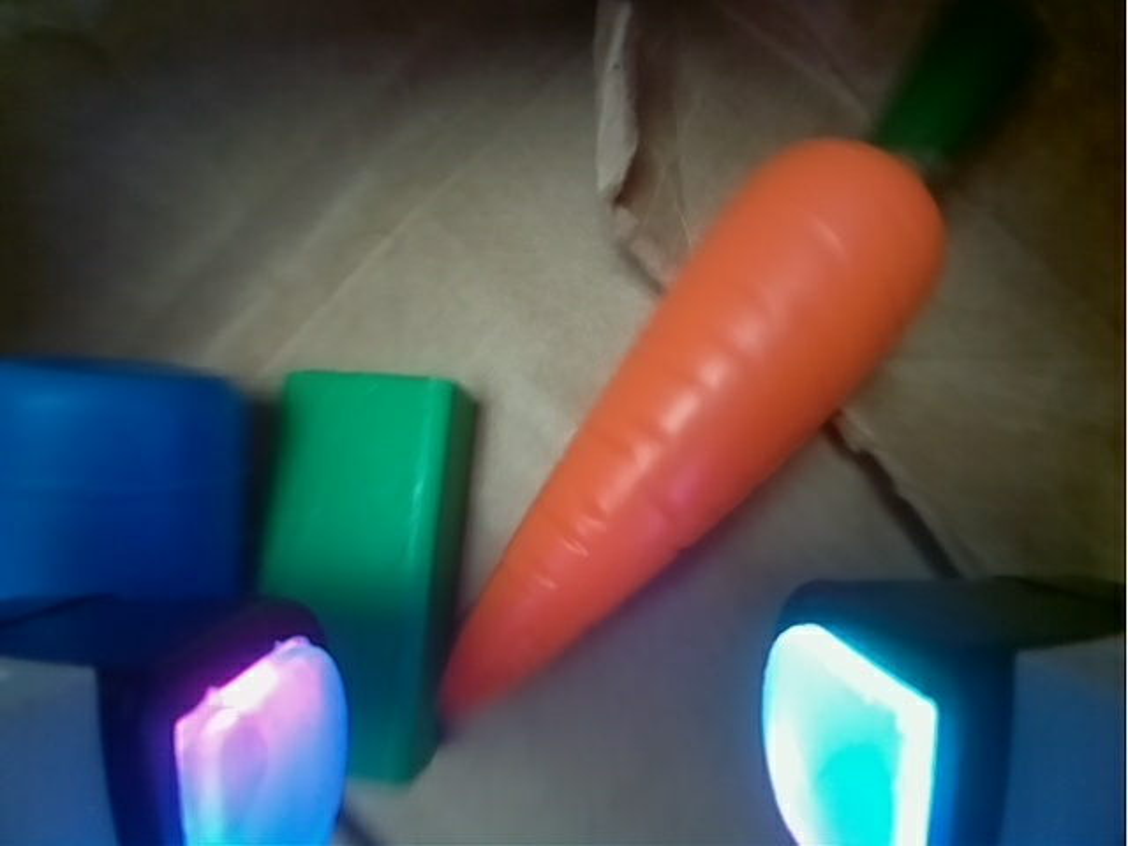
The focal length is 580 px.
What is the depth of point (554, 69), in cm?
10.7
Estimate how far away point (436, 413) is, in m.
0.093
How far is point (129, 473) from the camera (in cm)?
6.8
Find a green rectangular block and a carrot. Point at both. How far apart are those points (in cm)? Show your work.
Green rectangular block: pixel (372, 549), depth ≈ 9.0 cm
Carrot: pixel (714, 425), depth ≈ 7.8 cm
Offset in the image plane ≈ 5.3 cm
Depth offset = 9.0 - 7.8 = 1.2 cm
Total distance = √(offset in the image plane² + depth offset²) = √(5.3² + 1.2²) = 5.4 cm
